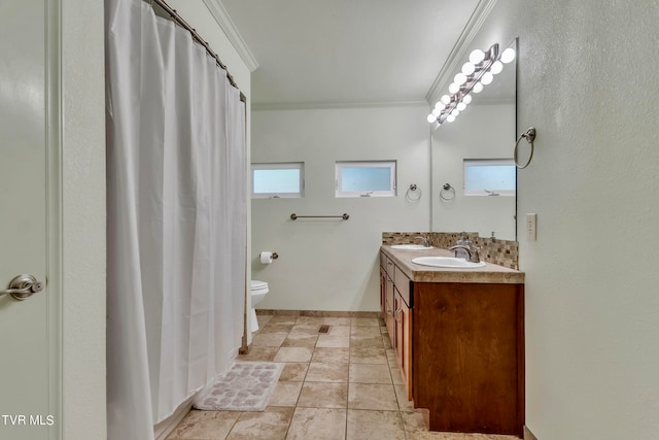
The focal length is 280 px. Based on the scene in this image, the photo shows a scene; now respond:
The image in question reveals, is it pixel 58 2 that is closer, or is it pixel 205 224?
pixel 58 2

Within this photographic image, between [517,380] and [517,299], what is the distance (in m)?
0.39

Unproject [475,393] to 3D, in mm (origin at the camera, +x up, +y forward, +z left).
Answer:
(-847, 1390, -714)

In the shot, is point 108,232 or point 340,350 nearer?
point 108,232

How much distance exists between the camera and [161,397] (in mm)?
1146

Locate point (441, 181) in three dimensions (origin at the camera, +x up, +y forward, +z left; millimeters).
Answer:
(366, 2723, -1072)

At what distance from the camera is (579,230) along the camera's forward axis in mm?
1004

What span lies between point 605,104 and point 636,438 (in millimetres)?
982

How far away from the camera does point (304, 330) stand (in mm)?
2732

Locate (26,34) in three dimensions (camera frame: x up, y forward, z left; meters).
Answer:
(0.47, 0.71, 0.76)

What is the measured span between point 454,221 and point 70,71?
2.51m

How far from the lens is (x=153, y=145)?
1102 mm

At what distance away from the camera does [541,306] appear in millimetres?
1229

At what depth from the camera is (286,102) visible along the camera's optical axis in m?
3.06

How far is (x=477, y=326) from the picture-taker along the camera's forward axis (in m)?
1.39

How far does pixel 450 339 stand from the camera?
4.58 feet

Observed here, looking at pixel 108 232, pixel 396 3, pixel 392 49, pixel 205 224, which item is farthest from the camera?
pixel 392 49

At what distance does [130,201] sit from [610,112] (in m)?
1.59

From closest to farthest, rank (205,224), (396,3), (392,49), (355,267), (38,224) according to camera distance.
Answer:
(38,224) < (205,224) < (396,3) < (392,49) < (355,267)

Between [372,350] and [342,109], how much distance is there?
7.83 ft

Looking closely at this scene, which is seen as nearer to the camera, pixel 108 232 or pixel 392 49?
pixel 108 232

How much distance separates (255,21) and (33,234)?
5.76ft

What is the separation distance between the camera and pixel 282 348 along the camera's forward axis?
2338 mm
